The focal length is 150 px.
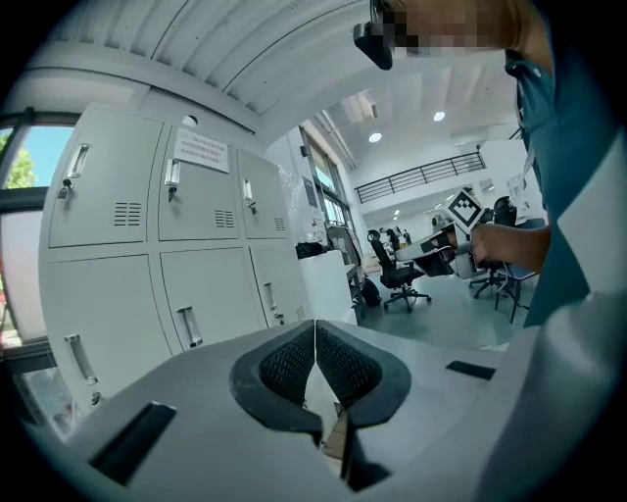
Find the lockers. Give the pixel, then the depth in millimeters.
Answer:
(186, 254), 337 millimeters

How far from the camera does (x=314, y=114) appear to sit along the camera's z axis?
4.196ft

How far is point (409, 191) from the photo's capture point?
5.746m

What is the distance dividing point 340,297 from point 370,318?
1207 mm

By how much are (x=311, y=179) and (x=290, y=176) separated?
1542 mm

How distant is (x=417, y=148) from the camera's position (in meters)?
5.026

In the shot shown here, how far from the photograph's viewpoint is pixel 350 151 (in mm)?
5919

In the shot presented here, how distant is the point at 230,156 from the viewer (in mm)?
534

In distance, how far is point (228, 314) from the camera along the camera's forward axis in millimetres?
403

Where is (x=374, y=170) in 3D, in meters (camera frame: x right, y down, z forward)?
(2.827, -3.598, 6.089)

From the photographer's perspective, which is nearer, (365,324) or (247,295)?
(247,295)

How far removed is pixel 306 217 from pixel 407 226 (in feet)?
21.536

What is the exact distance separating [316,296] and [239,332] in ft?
1.636

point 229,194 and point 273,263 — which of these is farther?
point 273,263

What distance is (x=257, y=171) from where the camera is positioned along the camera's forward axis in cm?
66.6

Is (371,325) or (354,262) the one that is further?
(354,262)

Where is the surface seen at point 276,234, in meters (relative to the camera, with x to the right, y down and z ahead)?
(-0.178, -0.063, 0.699)

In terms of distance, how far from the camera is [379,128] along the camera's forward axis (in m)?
4.957
